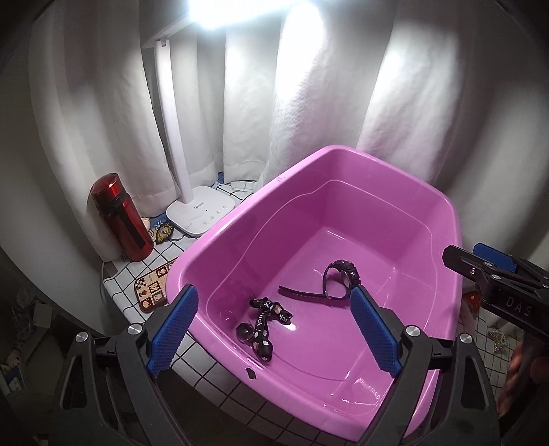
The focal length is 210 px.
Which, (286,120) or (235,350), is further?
(286,120)

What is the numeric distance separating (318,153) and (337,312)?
0.867 feet

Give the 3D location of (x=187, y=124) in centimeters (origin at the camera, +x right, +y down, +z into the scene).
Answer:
(-18.7, -22.4, 38.3)

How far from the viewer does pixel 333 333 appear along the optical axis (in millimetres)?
303

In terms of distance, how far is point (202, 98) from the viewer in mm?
402

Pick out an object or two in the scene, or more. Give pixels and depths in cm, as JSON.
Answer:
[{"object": "black wristwatch", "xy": [340, 278], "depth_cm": 36.9}, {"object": "patterned coaster", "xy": [151, 288], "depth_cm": 33.6}, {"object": "pink plastic tub", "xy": [220, 236], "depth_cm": 19.9}, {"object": "red bottle", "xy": [120, 219], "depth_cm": 30.3}]

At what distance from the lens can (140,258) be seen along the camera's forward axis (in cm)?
37.7

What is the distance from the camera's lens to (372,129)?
293 mm

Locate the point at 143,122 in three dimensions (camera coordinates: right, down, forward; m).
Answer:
(-0.244, -0.199, 0.299)

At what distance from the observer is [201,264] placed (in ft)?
0.616

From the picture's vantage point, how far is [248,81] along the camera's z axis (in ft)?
1.159

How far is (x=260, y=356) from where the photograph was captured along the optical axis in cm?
26.8

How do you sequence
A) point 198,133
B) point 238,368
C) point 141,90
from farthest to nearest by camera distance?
point 198,133, point 141,90, point 238,368

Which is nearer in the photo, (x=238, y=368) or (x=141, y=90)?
(x=238, y=368)

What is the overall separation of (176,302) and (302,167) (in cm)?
24.4

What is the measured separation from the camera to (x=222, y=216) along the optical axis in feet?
1.476

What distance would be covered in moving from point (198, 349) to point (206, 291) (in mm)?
149

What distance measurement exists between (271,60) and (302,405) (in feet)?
1.675
